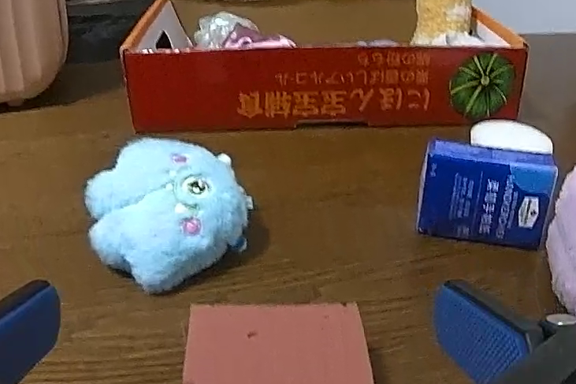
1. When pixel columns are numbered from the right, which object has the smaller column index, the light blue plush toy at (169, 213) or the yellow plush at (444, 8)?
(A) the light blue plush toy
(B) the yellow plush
(B)
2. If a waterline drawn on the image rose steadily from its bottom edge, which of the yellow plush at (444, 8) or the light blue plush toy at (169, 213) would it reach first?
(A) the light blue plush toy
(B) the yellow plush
(A)
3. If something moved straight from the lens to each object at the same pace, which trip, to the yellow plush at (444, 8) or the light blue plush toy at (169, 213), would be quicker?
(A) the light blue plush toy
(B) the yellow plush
(A)
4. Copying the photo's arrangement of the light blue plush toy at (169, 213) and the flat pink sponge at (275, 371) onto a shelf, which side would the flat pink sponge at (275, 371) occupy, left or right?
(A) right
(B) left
(A)
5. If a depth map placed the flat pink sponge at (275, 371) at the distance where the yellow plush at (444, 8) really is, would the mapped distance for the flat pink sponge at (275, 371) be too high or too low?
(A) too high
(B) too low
(A)
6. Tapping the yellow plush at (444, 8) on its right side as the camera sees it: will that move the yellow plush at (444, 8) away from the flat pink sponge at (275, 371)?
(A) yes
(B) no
(B)
